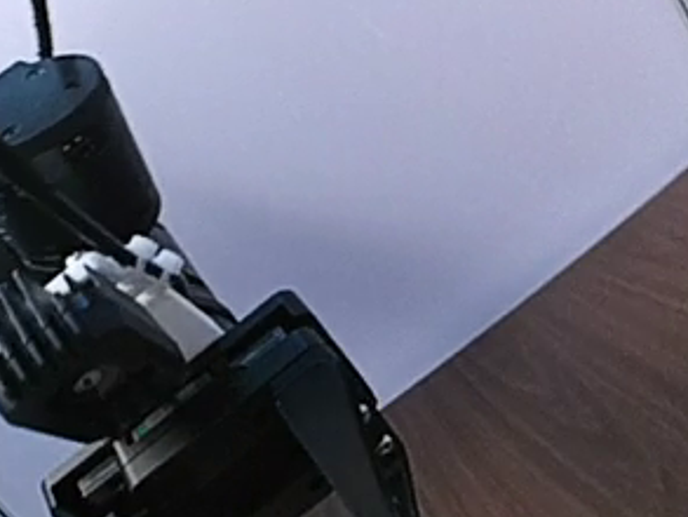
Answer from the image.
Depth estimate for the point at (426, 393), please.
a. 2.136 meters b. 1.306 meters c. 0.798 meters
-> c. 0.798 meters
Is the point at (468, 501) located more distant from the camera compared to the point at (179, 240)?
a. No b. Yes
-> a. No
How far does the point at (320, 177) lie from the point of view of this shot?
a. 1.614 meters b. 0.816 meters
-> b. 0.816 meters
Quick one: the point at (22, 19) or the point at (235, 341), which is farther out from the camera?
a. the point at (22, 19) b. the point at (235, 341)
-> a. the point at (22, 19)
Checking: how far is the point at (383, 48) from my camera right now?
a. 0.805 meters b. 0.573 meters c. 0.408 meters
-> a. 0.805 meters
What is the true 3D distance from the point at (468, 501) to the point at (235, 341)?
a. 1.370 meters b. 0.447 meters c. 0.783 meters
-> b. 0.447 meters
Straight-line distance, the point at (320, 177) to the point at (22, 19)?
a. 0.645 meters b. 0.343 meters
-> b. 0.343 meters
